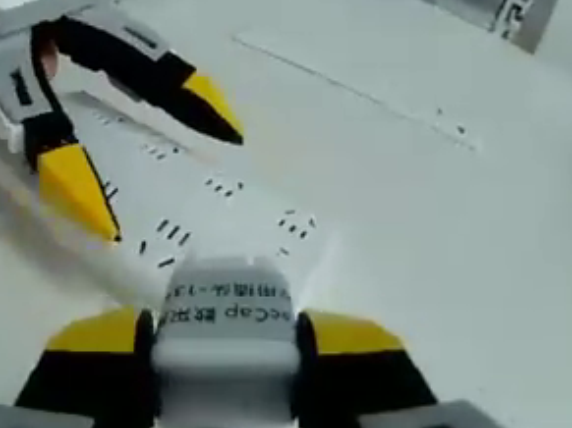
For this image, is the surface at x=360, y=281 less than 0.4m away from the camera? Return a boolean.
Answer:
true
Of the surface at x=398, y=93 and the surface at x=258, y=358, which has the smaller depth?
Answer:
the surface at x=258, y=358
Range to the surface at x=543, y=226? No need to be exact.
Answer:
0.34m
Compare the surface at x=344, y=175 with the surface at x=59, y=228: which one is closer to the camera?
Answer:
the surface at x=59, y=228
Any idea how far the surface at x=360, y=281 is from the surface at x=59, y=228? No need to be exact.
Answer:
0.17m
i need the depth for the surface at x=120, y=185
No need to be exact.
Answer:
0.21m
